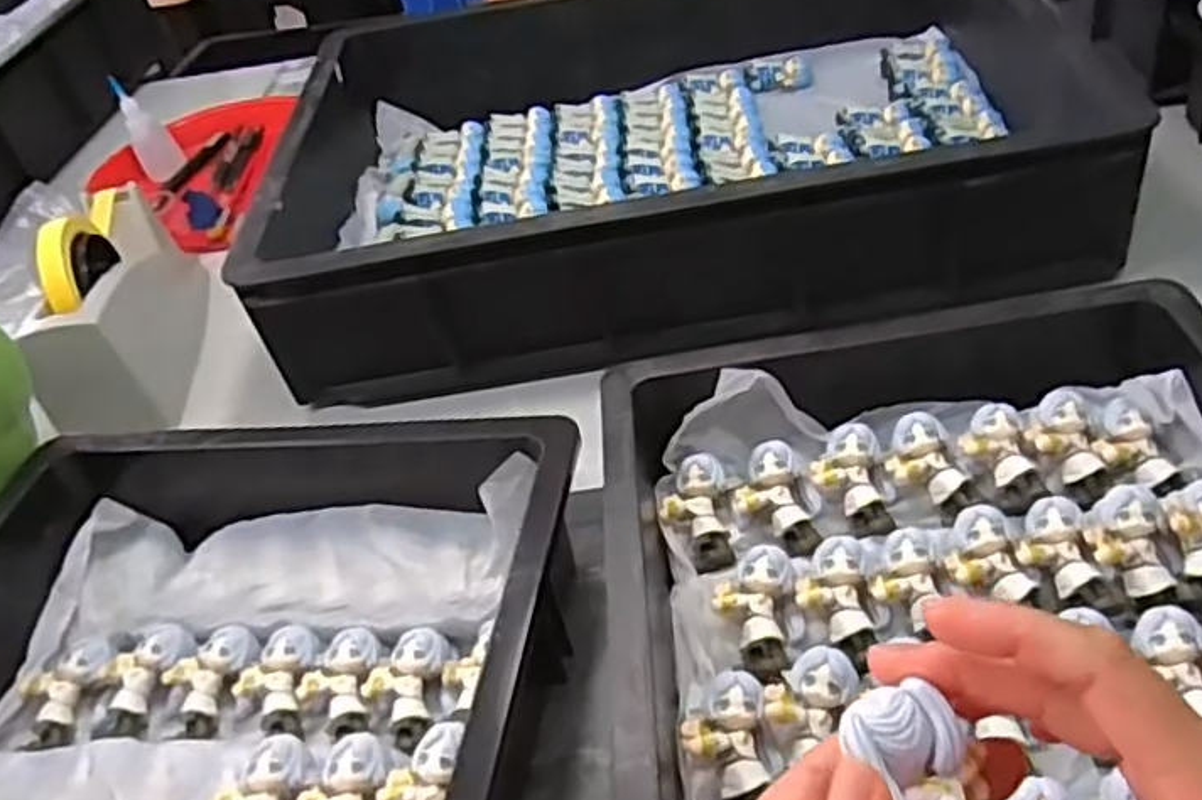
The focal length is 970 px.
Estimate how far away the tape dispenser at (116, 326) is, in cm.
70.8
